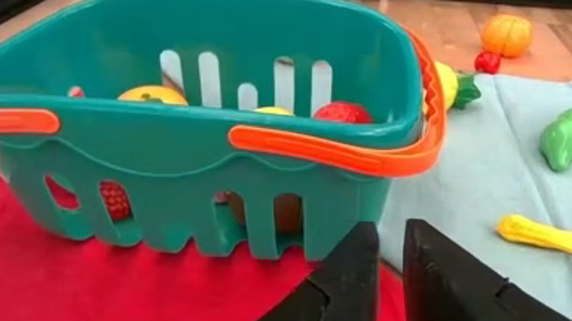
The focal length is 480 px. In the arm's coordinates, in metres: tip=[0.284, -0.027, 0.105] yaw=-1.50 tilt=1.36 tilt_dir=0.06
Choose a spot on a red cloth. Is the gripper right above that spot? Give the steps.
Red cloth: at (46, 290)
Spot straight below the gripper: below the picture
Error right in the picture ≈ -0.151 m
Error up in the picture ≈ 0.080 m
Picture right, in the arm's axes = (cos(yaw), sin(yaw)) = (cos(-1.50), sin(-1.50)) = (0.071, -0.997)
Picture up, in the arm's axes = (-sin(yaw), cos(yaw)) = (0.997, 0.071)
Move = error right × picture right + error up × picture up = -0.151 × (0.071, -0.997) + 0.080 × (0.997, 0.071) = (0.069, 0.156) m
Target = tip + move = (0.284, -0.027) + (0.069, 0.156) = (0.353, 0.129) m
Length of the move = √(0.069² + 0.156²) = 0.171 m
Lined up (within 0.02 m)? 0.171 ≥ 0.02, so no
